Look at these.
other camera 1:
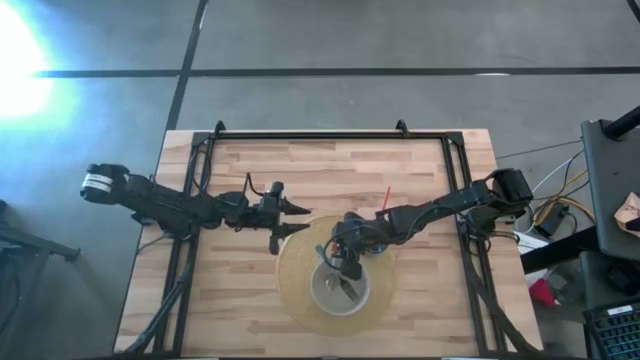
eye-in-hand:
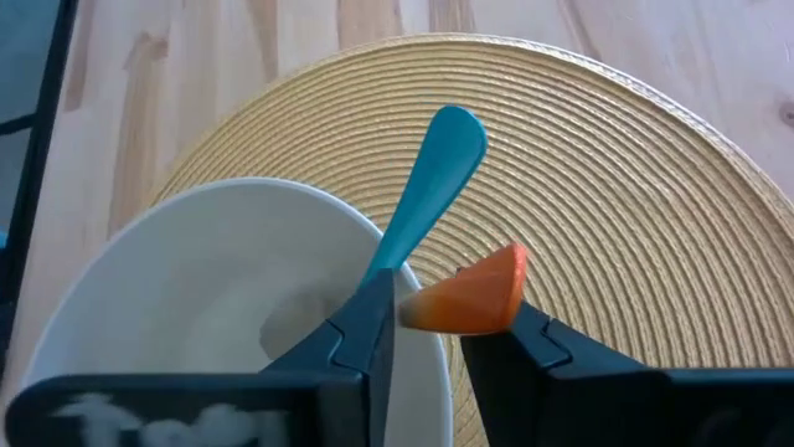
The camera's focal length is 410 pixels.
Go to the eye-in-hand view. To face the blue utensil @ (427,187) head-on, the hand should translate 0.1 inches left and 0.9 inches up.
